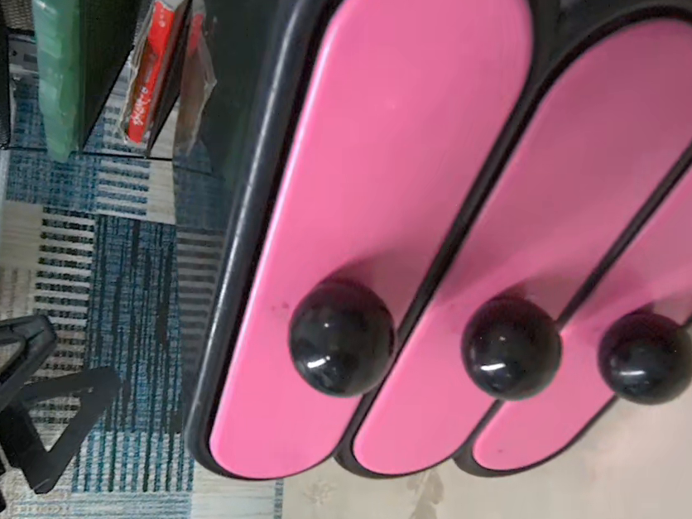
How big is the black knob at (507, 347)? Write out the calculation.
Real size ≈ 2.9 cm
Edge pixels: (464, 334), (559, 363)
Size in pixels = √((559 - 464)² + (363 - 334)²) = 99 px
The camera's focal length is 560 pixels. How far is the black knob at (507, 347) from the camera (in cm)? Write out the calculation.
Distance = focal length × real size / size in pixels = 560 × 2.9 / 99 = 16.4 cm
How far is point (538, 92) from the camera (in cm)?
13.9
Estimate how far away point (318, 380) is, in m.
0.155
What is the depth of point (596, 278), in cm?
18.7
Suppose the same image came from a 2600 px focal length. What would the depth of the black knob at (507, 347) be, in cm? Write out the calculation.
Distance = focal length × real size / size in pixels = 2600 × 2.9 / 99 = 76.2 cm
